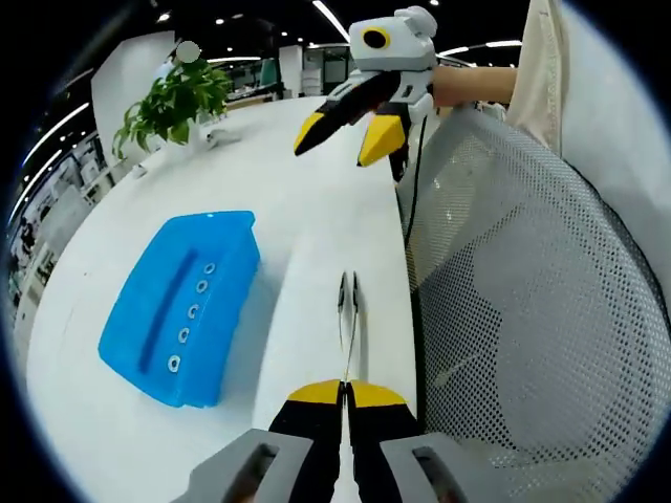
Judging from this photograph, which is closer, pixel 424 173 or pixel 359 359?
pixel 359 359

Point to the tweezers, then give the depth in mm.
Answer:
(354, 299), 186 mm

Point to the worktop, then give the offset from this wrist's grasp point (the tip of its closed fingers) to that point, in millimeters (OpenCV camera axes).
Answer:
(315, 220), offset (-42, -120, 140)

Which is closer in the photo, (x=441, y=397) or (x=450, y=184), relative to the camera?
(x=441, y=397)

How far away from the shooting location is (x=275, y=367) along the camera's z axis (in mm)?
150

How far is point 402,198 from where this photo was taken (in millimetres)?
311

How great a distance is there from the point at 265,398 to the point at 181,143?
670 millimetres

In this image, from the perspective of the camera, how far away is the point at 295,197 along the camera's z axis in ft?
0.952

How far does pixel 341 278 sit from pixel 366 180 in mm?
191

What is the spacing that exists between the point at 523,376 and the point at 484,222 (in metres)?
0.155

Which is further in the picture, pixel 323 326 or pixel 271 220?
pixel 271 220

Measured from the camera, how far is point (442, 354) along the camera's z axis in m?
0.182

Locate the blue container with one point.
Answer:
(126, 335)

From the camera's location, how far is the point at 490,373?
142mm

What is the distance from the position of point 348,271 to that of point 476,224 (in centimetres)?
14.7

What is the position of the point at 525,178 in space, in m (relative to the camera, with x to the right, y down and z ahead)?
(0.167, -0.088, 0.142)

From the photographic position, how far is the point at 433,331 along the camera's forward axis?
202 millimetres

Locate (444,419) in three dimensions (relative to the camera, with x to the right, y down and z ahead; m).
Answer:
(0.081, 0.123, 0.142)

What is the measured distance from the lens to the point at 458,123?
212 mm

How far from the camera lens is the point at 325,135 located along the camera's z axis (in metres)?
0.184
